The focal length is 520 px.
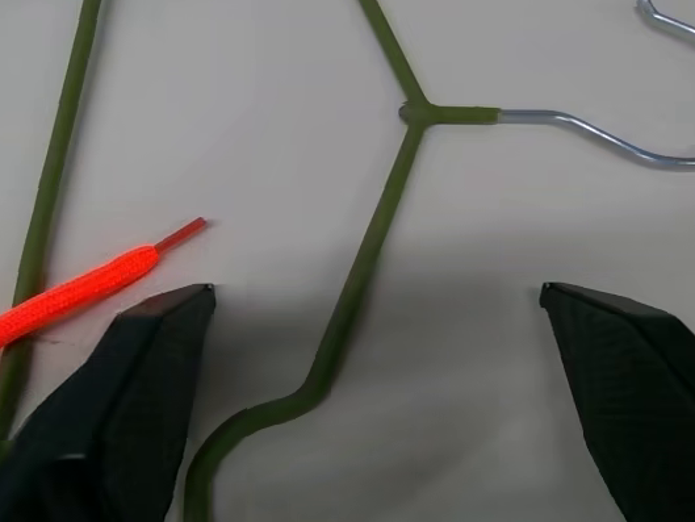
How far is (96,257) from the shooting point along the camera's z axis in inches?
4.02

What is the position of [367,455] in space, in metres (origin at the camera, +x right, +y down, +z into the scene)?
(0.003, 0.035, 0.094)

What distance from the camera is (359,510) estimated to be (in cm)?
9.1

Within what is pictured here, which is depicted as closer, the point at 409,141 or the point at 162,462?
the point at 162,462

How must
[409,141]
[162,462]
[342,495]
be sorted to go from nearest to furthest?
[162,462], [342,495], [409,141]

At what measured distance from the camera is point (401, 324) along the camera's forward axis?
103 millimetres

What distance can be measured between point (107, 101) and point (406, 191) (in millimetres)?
72

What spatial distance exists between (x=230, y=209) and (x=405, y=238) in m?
0.038

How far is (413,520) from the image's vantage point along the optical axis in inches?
3.61

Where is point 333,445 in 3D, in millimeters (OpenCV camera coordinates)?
(-3, 33, 94)

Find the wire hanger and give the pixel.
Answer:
[364,266]

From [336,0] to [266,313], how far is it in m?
0.088

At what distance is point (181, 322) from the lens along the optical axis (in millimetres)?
79

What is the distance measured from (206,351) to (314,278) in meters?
0.025

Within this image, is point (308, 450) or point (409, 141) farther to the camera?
point (409, 141)

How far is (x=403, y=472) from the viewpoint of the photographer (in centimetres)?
9.4

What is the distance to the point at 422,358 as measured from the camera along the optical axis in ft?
0.333

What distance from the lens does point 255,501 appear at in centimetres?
8.8
